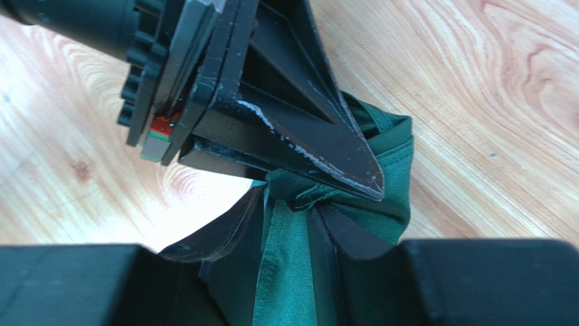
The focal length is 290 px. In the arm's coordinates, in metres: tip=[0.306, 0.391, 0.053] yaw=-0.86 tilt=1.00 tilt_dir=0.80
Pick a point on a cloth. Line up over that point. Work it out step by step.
Cloth: at (284, 308)
Where the gripper would land: (284, 195)
Gap right in the picture ≈ -0.006 m
Gap up in the picture ≈ -0.066 m
Picture right, in the arm's axes = (cos(yaw), sin(yaw)) = (cos(-0.86), sin(-0.86)) = (0.652, -0.758)
Picture up, in the arm's axes = (-sin(yaw), cos(yaw)) = (0.758, 0.652)
Move = gap right × picture right + gap up × picture up = -0.006 × (0.652, -0.758) + (-0.066) × (0.758, 0.652) = (-0.054, -0.038) m
New position = tip + move = (0.306, 0.391) + (-0.054, -0.038) = (0.252, 0.353) m
Length of the move = √((-0.054)² + (-0.038)²) = 0.066 m
Lined up to begin with (within 0.02 m)? 0.066 ≥ 0.02, so no
